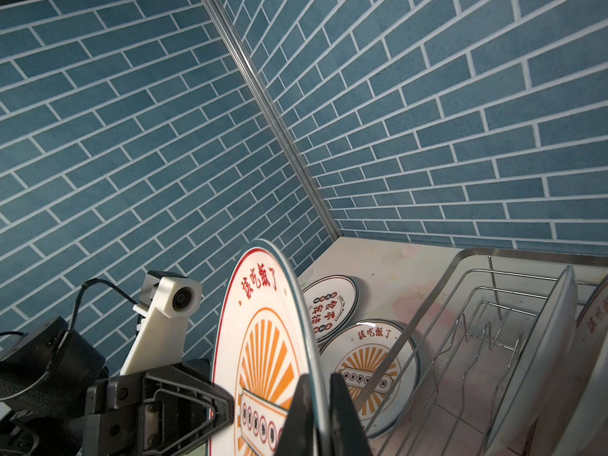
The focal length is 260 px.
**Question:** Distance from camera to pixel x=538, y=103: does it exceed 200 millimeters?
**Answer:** Yes.

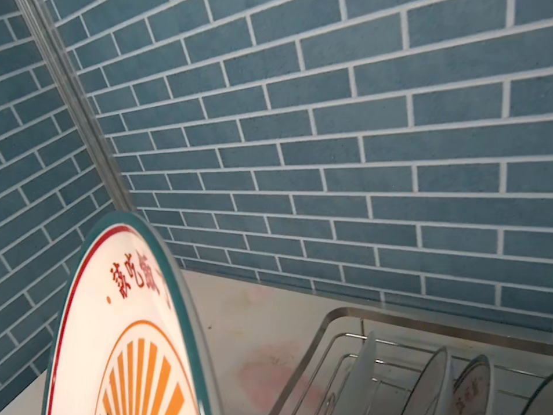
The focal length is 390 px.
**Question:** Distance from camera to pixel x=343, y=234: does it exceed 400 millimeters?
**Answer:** Yes.

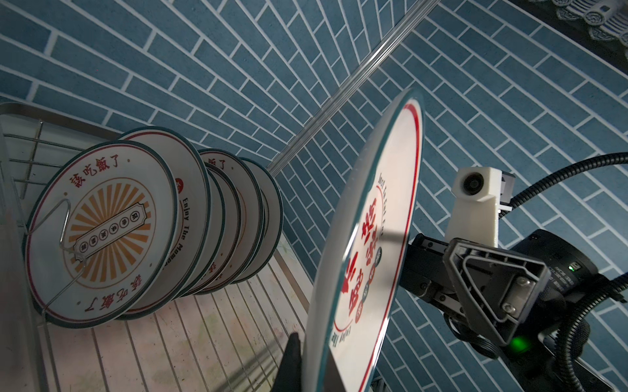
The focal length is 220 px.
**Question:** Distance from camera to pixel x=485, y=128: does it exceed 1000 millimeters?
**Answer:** No.

